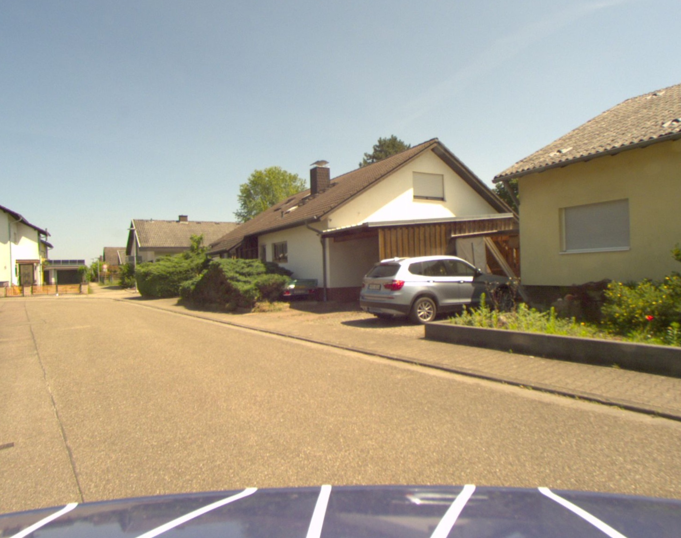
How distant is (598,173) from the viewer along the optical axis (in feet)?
34.8

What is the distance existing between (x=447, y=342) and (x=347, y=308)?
7.67 metres

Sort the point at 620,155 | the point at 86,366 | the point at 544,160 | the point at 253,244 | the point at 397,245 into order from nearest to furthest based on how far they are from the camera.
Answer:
1. the point at 86,366
2. the point at 620,155
3. the point at 544,160
4. the point at 397,245
5. the point at 253,244

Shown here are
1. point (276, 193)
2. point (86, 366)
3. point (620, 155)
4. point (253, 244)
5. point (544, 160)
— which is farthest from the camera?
point (276, 193)

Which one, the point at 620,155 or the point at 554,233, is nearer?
the point at 620,155

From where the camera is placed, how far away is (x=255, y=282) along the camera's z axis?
16800 millimetres

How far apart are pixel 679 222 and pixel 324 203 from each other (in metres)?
12.3

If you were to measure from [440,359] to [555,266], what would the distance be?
19.7 feet

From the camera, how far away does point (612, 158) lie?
31.5 feet

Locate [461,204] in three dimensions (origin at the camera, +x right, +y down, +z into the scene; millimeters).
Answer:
(5632, -3027, 20096)

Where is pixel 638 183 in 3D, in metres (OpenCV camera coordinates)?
(6.73, -1.92, 9.87)

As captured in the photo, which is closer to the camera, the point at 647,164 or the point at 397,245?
the point at 647,164

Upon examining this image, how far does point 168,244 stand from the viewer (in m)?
40.5

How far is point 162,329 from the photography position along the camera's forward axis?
12.1 m

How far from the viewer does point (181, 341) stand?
32.4ft

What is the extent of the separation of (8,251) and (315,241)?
29315 millimetres

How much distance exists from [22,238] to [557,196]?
42854 mm

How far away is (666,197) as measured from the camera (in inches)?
370

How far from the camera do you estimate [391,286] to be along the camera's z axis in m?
10.2

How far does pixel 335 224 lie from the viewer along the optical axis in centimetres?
1720

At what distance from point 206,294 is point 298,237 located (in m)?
4.65

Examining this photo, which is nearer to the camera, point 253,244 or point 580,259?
point 580,259

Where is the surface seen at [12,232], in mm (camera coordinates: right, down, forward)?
(-27475, -3033, 34542)
